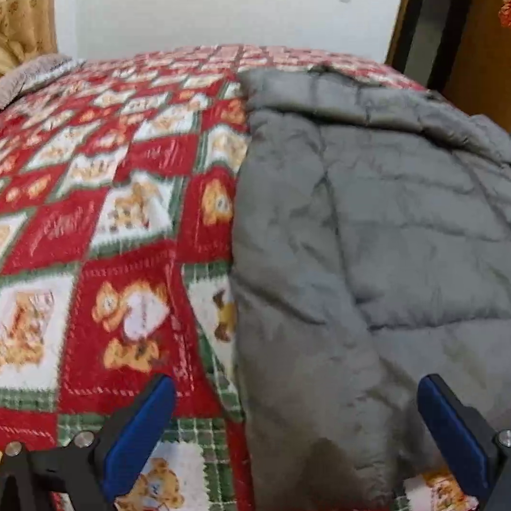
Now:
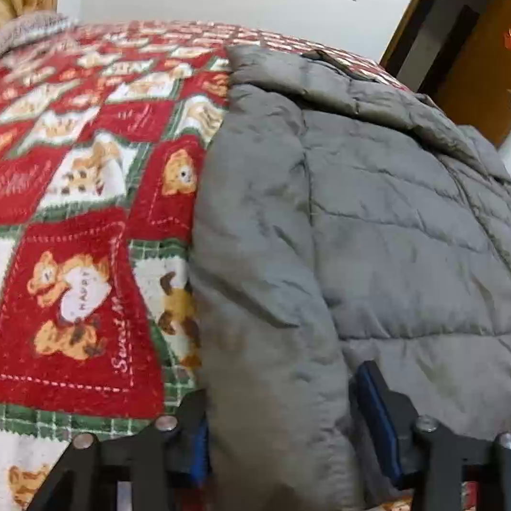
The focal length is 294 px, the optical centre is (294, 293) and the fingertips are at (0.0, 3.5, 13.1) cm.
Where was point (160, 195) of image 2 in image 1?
[202, 224]
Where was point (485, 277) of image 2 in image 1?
[502, 265]
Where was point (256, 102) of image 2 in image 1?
[274, 129]
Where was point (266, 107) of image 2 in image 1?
[284, 132]
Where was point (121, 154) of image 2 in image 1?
[160, 190]
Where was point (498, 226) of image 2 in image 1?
out of view
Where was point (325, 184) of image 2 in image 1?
[346, 197]
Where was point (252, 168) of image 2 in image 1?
[278, 191]
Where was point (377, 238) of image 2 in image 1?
[397, 240]
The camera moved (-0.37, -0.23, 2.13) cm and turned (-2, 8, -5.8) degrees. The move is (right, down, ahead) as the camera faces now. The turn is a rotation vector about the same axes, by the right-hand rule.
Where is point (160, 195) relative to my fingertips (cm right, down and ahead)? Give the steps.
In image 1: (202, 224)
Lens distortion: too large to triangulate
Depth by eye ~ 14.3 cm
Right of the camera ~ -7.3 cm
Down from the camera ~ -5.4 cm
From the fingertips = (right, down, depth) - fingertips = (-7.3, -5.4, 14.3) - (0.0, 3.5, 13.1) = (-7.3, -8.9, 1.2) cm
Between the fingers? no
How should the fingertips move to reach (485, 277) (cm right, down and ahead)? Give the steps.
In image 1: (502, 265)
Lens distortion: too large to triangulate
Depth by eye ~ 17.7 cm
Right of the camera ~ 13.6 cm
Down from the camera ~ -1.1 cm
From the fingertips = (right, down, depth) - fingertips = (13.6, -1.1, 17.7) - (0.0, 3.5, 13.1) = (13.6, -4.6, 4.6) cm
Between the fingers? no
